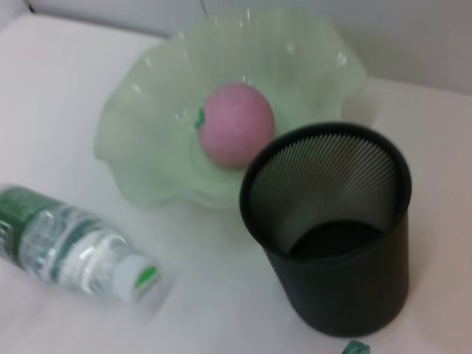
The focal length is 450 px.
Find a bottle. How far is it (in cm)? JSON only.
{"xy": [54, 240], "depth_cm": 32.0}
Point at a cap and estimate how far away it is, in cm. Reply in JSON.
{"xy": [136, 273], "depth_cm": 29.9}
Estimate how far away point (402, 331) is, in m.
0.268
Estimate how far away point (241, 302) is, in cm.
31.0
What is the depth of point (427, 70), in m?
0.361
